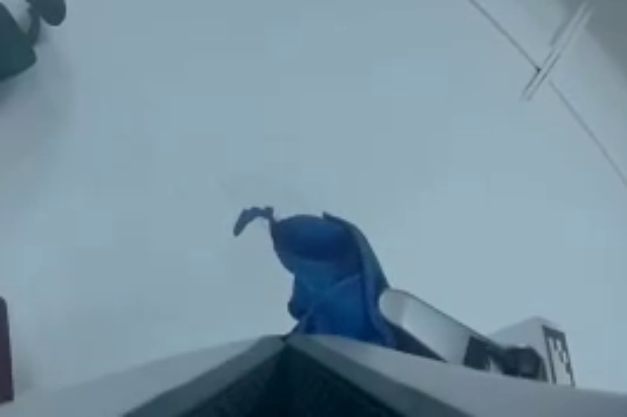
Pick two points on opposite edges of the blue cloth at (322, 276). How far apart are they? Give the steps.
Physical size ~ 5.2 cm
Opposite edges: (291, 297), (368, 247)
Apparent size = sqrt((368 - 291)**2 + (297 - 247)**2) = 92 px
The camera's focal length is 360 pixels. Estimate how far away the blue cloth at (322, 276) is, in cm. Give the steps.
Distance from the camera = focal length * physical size / apparent size = 360 * 5.2 / 92 = 20.3 cm
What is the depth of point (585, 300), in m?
1.001
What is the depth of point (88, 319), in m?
0.923
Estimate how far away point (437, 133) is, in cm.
104.8
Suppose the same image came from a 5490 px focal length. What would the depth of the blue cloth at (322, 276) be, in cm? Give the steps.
Distance from the camera = focal length * physical size / apparent size = 5490 * 5.2 / 92 = 310.3 cm
